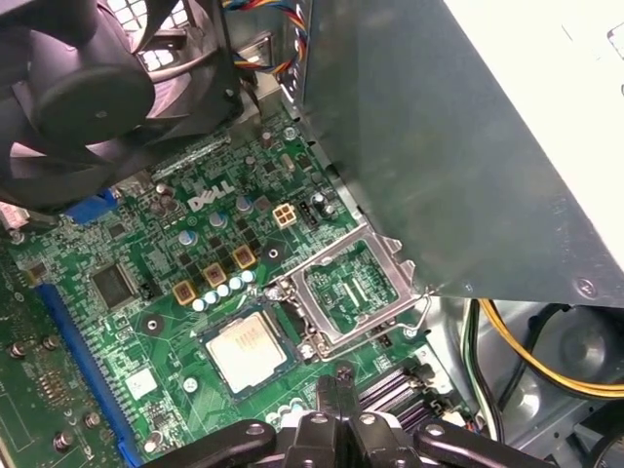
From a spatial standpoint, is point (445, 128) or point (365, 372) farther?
point (365, 372)

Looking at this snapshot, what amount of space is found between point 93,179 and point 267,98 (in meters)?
0.094

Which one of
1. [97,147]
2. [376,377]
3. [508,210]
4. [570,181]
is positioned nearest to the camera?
[570,181]

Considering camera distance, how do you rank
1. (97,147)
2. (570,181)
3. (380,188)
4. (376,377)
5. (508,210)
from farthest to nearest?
(376,377) > (380,188) > (97,147) > (508,210) > (570,181)

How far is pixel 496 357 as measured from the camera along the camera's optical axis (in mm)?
228

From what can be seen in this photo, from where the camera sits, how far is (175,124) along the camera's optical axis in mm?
162

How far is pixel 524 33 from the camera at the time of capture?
0.279 ft

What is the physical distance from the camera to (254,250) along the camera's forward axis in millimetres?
215

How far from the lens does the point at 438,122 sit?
0.112m

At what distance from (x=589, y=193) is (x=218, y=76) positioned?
0.126 meters

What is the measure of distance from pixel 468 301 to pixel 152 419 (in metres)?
0.180

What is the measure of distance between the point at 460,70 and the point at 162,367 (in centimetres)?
19.4

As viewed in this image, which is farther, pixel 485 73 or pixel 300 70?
pixel 300 70

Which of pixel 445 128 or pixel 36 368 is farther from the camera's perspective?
pixel 36 368

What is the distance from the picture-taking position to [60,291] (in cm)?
20.4

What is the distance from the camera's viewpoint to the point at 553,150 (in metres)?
0.082

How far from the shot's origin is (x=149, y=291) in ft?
0.676

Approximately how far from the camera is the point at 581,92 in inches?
3.32

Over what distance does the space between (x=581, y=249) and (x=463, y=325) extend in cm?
13.2

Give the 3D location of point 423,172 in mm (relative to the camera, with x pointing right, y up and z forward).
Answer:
(39, 24, 137)

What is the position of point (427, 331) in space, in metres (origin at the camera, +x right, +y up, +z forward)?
(0.068, -0.055, 0.229)

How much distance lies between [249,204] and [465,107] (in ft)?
0.443

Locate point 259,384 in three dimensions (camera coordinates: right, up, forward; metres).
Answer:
(-0.028, -0.077, 0.202)
